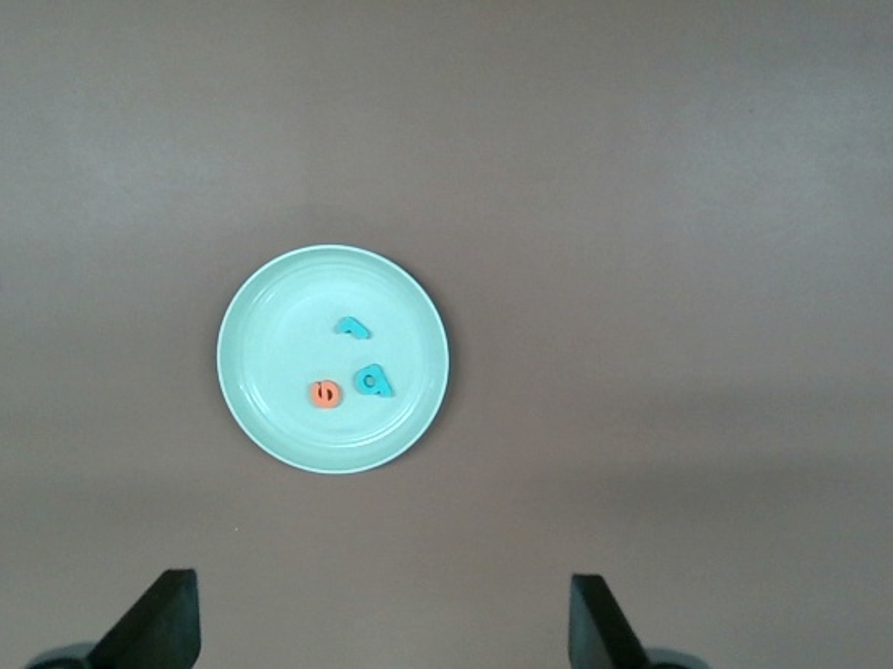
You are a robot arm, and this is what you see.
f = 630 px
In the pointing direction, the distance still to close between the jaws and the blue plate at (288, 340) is 40.4cm.
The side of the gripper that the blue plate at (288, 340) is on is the left.
